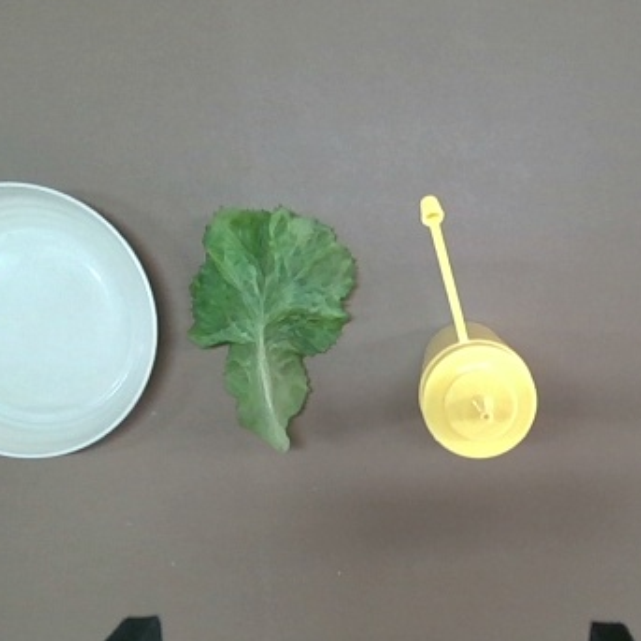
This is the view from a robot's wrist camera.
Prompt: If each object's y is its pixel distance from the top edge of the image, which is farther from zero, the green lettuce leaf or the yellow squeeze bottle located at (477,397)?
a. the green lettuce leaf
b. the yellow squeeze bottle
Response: b

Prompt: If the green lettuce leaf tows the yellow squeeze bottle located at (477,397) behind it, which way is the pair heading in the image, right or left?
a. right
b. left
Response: b

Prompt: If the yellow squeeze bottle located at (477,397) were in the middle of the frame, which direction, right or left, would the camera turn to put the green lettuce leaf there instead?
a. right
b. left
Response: b

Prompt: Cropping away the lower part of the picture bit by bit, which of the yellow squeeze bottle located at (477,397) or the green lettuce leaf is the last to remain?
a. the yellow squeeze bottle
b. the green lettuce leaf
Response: b

